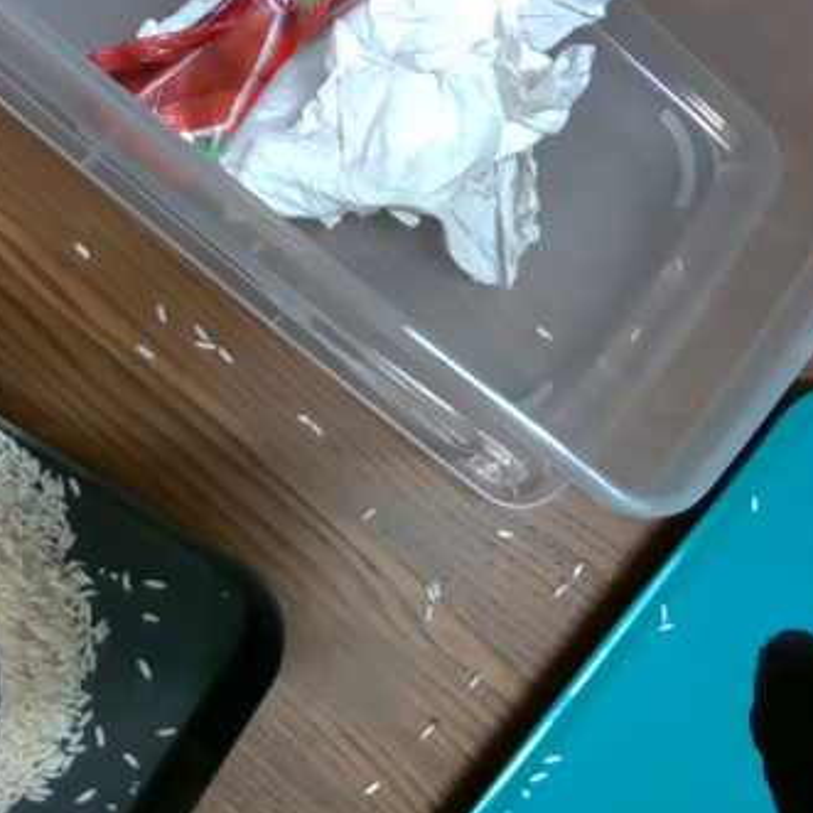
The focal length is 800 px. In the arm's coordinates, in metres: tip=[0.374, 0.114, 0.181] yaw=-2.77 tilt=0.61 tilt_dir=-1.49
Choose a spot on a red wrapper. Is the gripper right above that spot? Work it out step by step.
Red wrapper: at (205, 84)
Where the gripper would land: (268, 544)
Gap right in the picture ≈ -0.026 m
Gap up in the picture ≈ 0.145 m
Picture right, in the arm's axes = (cos(yaw), sin(yaw)) = (cos(-2.77), sin(-2.77)) = (-0.932, -0.363)
Picture up, in the arm's axes = (-sin(yaw), cos(yaw)) = (0.363, -0.932)
Move = gap right * picture right + gap up * picture up = -0.026 * (-0.932, -0.363) + 0.145 * (0.363, -0.932) = (0.077, -0.126) m
Goal = tip + move = (0.374, 0.114) + (0.077, -0.126) = (0.451, -0.012) m
Distance to move = sqrt(0.077^2 + (-0.126)^2) = 0.148 m
Lined up (within 0.02 m)? 0.148 >= 0.02, so no
